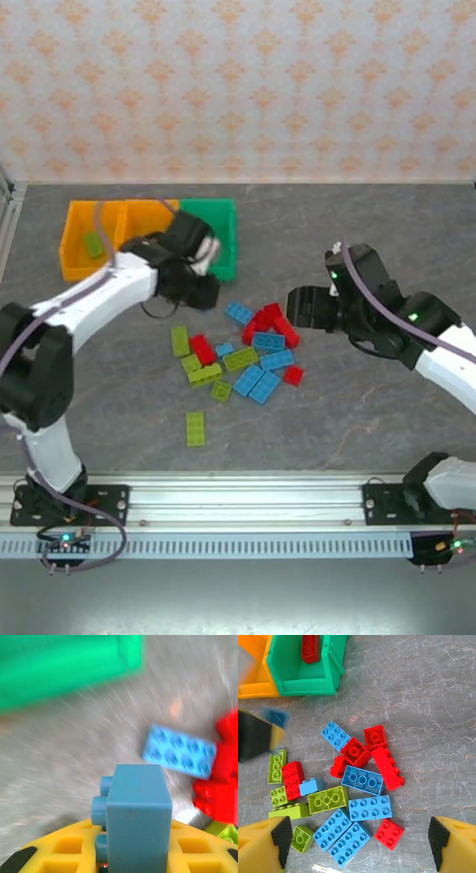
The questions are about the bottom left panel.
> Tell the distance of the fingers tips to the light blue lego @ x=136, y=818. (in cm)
3.9 cm
